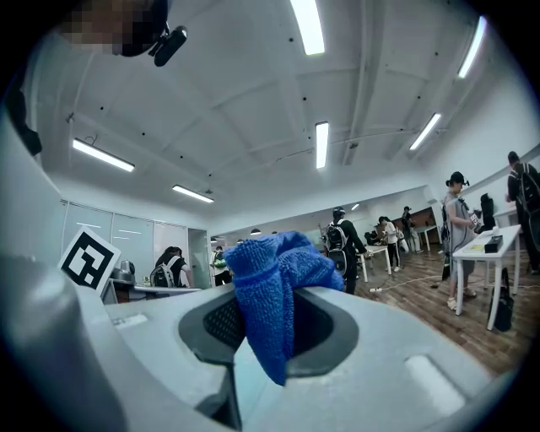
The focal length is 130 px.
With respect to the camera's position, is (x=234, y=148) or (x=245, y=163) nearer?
(x=234, y=148)

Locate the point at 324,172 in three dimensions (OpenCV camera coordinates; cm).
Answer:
(164.9, -138.9, 369.4)

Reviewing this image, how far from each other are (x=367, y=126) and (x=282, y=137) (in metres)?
2.034

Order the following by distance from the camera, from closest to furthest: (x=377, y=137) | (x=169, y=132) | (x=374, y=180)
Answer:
(x=169, y=132)
(x=377, y=137)
(x=374, y=180)

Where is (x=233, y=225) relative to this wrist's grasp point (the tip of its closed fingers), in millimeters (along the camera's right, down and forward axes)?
(-1311, 255, 4106)

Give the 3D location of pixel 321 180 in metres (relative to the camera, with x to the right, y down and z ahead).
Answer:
(1.512, -1.101, 3.679)

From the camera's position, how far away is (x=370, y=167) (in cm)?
324.1

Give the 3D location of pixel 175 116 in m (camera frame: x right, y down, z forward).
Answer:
(-1.739, -1.812, 1.607)

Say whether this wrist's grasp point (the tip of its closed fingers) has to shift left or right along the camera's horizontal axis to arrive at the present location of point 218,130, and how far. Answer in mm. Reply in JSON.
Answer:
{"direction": "left", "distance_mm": 1068}

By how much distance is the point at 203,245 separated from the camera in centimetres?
410.8

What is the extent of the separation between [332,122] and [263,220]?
10.446ft

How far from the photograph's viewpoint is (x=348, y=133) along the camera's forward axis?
7.977 ft

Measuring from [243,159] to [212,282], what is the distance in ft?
13.173

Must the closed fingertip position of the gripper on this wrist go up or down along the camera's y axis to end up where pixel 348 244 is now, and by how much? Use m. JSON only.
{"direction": "down", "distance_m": 0.404}

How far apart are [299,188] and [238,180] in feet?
6.517

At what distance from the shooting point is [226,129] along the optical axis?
219.8 cm

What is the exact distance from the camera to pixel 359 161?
11.095 ft

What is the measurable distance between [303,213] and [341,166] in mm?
1957

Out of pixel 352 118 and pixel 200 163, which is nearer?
pixel 352 118

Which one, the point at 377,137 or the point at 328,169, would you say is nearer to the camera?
the point at 377,137

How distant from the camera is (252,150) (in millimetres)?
2863

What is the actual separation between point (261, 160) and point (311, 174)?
1.626 metres

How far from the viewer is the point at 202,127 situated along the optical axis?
6.609 feet

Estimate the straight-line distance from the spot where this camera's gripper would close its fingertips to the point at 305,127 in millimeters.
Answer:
3069

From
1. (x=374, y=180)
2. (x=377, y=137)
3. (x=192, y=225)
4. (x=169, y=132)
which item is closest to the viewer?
(x=169, y=132)

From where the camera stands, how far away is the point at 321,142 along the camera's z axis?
1790 millimetres

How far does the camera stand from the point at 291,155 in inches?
91.21
